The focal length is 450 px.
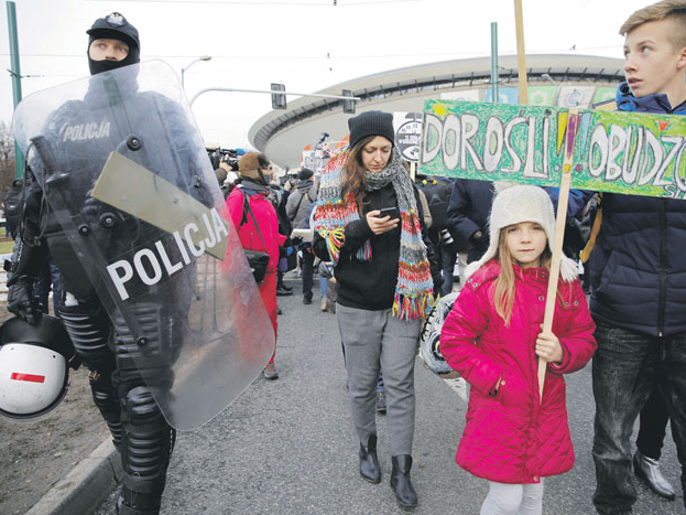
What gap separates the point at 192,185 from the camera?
179 centimetres

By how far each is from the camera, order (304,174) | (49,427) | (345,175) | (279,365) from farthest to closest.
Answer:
(304,174), (279,365), (49,427), (345,175)

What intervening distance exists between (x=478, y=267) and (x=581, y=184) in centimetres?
50

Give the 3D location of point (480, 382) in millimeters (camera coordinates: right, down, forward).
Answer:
(526, 476, 1711)

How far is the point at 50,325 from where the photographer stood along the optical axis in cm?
196

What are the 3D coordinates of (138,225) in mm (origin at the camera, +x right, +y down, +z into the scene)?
(-736, -115, 1615)

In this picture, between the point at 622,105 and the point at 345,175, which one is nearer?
the point at 622,105

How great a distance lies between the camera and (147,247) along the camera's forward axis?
1633 millimetres

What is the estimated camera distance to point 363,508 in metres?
2.20

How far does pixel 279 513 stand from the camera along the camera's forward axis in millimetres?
2178

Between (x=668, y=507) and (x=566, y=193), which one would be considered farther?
(x=668, y=507)

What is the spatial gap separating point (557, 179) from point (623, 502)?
134 cm

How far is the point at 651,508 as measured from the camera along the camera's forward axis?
6.97ft

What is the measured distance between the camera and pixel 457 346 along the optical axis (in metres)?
1.79

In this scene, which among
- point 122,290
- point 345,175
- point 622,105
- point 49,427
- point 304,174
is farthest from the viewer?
point 304,174

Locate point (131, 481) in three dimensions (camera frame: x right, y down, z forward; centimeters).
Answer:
(-85, 90, 181)

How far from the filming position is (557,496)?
7.34ft

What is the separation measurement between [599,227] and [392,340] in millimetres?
1117

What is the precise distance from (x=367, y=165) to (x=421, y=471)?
67.5 inches

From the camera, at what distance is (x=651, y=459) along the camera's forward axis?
231 centimetres

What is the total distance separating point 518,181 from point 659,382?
3.48ft

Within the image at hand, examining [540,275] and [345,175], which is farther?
[345,175]

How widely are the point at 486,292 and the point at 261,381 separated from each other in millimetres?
2683
